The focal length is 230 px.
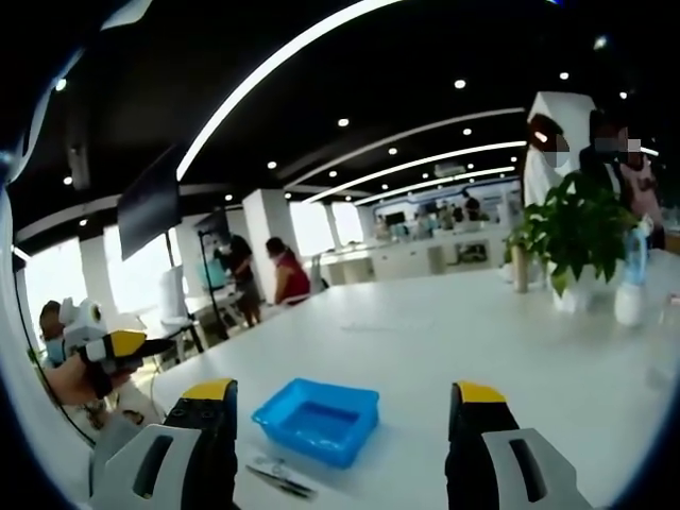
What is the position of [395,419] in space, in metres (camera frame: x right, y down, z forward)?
(0.081, 0.222, 0.285)

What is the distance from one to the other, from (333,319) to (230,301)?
1747mm

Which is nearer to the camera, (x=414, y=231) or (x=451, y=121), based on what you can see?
(x=451, y=121)

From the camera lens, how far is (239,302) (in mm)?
2322

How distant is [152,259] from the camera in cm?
288.6

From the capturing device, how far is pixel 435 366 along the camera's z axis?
39.2cm

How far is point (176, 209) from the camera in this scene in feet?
2.122

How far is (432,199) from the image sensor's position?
484.8 cm

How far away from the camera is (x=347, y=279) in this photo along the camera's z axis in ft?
11.726

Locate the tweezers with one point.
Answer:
(276, 480)

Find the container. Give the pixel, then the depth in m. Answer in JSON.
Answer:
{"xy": [317, 415], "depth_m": 0.326}

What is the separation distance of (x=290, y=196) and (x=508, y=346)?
487.3cm

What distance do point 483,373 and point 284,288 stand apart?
177.8 centimetres

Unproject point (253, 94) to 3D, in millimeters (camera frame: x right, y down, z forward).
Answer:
(-913, -1840, 1629)

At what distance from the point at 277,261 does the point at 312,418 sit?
178.1cm

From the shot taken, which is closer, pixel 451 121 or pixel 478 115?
pixel 478 115

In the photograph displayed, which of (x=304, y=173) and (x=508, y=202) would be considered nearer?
(x=508, y=202)

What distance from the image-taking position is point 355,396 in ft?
1.011

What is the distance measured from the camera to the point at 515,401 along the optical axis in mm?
218
